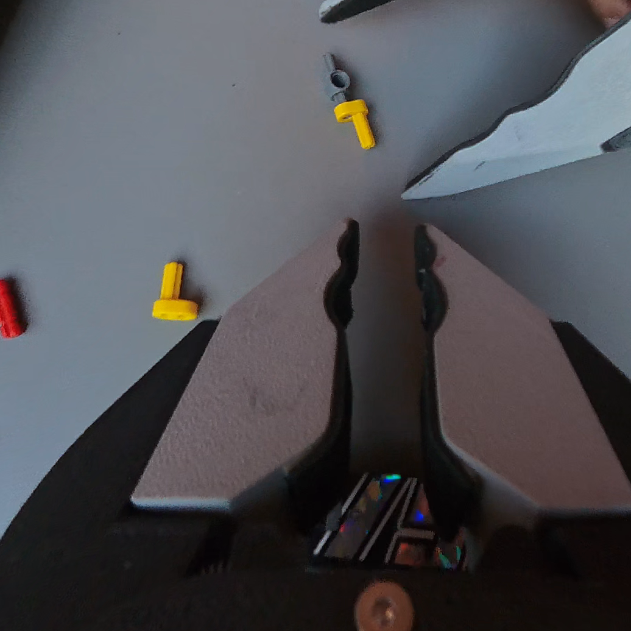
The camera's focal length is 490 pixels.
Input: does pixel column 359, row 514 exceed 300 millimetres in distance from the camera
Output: no
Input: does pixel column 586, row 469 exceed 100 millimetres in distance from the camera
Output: no
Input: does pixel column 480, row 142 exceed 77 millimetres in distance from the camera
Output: yes
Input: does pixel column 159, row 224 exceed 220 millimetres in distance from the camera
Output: no
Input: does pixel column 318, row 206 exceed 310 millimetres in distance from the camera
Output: no
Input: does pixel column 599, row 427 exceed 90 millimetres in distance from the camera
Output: no
